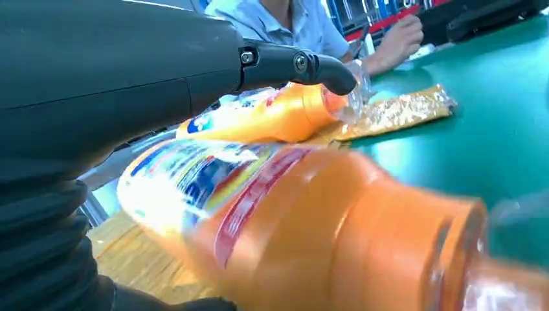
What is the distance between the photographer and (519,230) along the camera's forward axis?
0.340 feet

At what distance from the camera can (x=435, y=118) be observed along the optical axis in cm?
23.7

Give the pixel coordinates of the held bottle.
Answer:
[304,227]

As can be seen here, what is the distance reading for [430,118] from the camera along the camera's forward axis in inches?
9.33
